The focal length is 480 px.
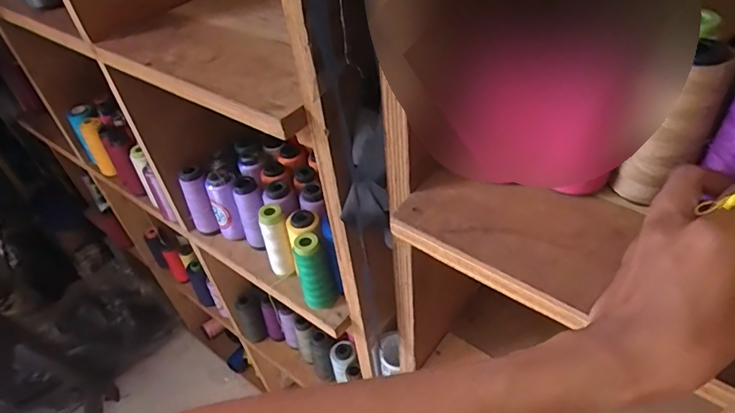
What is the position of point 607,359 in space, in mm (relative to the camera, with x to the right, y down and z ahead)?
(118, 75, 235)

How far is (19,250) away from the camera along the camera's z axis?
4.430ft

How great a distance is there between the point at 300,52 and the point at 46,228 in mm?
1262

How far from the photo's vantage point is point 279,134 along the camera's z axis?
41.8 cm

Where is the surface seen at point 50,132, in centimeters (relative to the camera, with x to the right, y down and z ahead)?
(-73.8, -17.4, 111.8)

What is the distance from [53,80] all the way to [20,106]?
12.45 inches

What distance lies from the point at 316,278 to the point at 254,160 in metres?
0.223

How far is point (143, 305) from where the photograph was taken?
134.8 centimetres

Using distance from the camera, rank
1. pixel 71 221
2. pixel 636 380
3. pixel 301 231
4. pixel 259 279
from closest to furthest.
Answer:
pixel 636 380
pixel 301 231
pixel 259 279
pixel 71 221

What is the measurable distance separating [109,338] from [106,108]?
0.752m

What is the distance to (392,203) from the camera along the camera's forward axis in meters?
0.395

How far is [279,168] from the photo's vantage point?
71.1cm

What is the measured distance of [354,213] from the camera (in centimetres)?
47.7

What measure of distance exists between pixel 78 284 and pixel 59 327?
12.1 centimetres

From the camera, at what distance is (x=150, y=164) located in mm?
740

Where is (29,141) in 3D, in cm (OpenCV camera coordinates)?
(-84.4, -16.3, 119.9)

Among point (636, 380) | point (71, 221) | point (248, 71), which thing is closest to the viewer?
point (636, 380)

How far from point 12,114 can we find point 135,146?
0.587 m

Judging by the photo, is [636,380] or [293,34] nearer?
[636,380]

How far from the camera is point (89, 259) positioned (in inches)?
55.97

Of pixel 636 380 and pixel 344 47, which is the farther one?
pixel 344 47

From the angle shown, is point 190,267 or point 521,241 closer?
point 521,241

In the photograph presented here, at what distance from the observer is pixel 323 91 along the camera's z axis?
1.287 ft
